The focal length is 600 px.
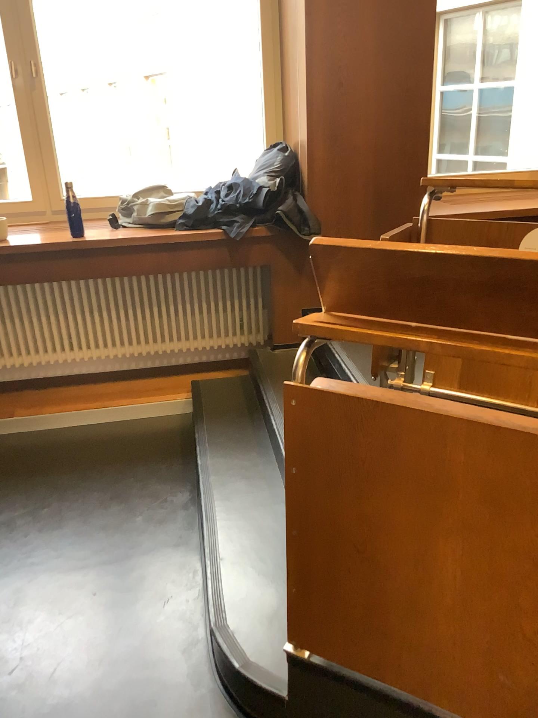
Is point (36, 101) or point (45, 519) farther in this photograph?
point (36, 101)

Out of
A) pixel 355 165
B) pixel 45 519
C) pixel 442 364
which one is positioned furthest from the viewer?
pixel 355 165

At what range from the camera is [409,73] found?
9.05 ft

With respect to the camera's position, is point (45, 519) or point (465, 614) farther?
point (45, 519)

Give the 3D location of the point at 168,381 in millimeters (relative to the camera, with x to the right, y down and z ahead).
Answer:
(-563, 171, 3377)

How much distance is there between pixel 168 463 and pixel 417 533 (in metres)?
1.84

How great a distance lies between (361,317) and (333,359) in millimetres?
1130

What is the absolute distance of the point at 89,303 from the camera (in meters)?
3.27

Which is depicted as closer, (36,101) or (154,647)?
(154,647)

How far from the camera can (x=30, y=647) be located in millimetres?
1811

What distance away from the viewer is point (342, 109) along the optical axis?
2.76 metres

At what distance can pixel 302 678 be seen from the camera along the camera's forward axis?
1.38m

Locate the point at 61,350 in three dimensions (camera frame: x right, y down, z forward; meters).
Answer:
(-1.15, 0.00, 3.34)

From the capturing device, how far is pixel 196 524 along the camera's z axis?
232 centimetres

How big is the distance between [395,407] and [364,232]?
2.00m

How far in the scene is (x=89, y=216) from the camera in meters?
3.33

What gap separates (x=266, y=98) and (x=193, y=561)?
251 cm

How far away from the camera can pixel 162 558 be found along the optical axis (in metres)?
2.15

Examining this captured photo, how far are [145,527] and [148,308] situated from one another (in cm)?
141

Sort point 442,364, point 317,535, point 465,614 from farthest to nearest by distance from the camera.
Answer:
point 442,364 → point 317,535 → point 465,614

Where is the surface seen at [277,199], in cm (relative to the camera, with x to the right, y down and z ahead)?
(5, -75, 297)

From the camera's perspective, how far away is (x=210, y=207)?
2.92 metres

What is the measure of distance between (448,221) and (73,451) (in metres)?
2.02
